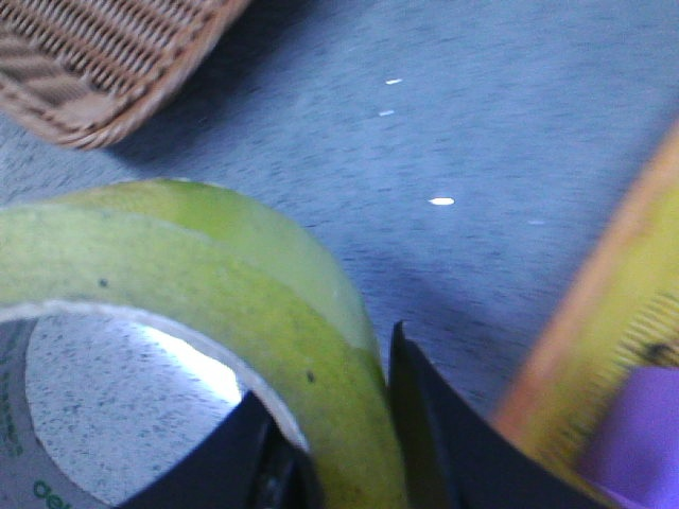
(1) which is deeper point (x=519, y=235) or point (x=146, y=308)
Solution: Point (x=519, y=235)
(2) Out of point (x=315, y=142) and point (x=377, y=476), which is closer in?
Solution: Point (x=377, y=476)
(3) Point (x=264, y=367) is how far from the camera? Give it in centimetres.
Solution: About 7.8cm
(4) From the camera, how far is point (x=58, y=92)? Give it in centimetres.
Solution: About 27.7cm
(5) Let me know the depth of point (x=297, y=72). Give it in centimetres.
Solution: About 31.7cm
(6) How much is the distance from point (x=264, y=367) to point (x=519, y=235)? Give it in centimetres.
Solution: About 24.1cm
